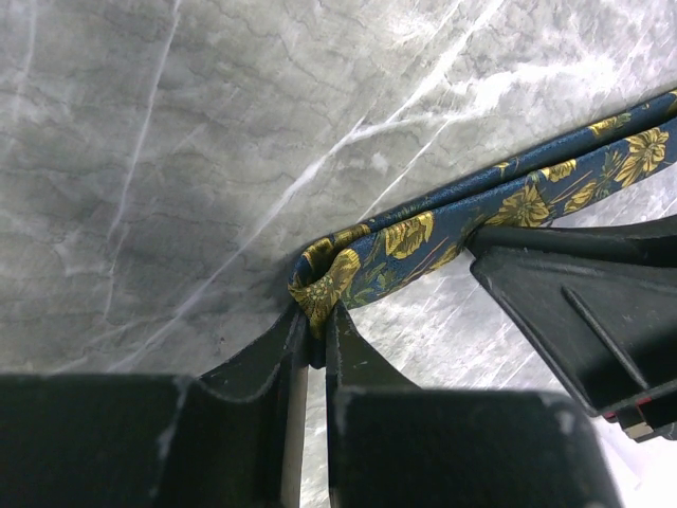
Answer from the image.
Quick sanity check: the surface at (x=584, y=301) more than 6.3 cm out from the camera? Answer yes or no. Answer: yes
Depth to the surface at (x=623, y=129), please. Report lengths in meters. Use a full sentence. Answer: In this image, the depth of the surface at (x=623, y=129) is roughly 0.217 m.
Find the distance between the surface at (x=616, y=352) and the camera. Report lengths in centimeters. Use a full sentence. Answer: The surface at (x=616, y=352) has a depth from the camera of 15.2 cm.
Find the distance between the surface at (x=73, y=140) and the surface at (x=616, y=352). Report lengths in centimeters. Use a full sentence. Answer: Taking depth into account, the surface at (x=73, y=140) and the surface at (x=616, y=352) are 18.2 cm apart.
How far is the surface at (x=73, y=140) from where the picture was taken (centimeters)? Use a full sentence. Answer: The camera is separated from the surface at (x=73, y=140) by 8.7 cm.
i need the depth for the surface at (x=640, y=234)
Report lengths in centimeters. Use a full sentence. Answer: The distance from the camera to the surface at (x=640, y=234) is 17.2 cm.
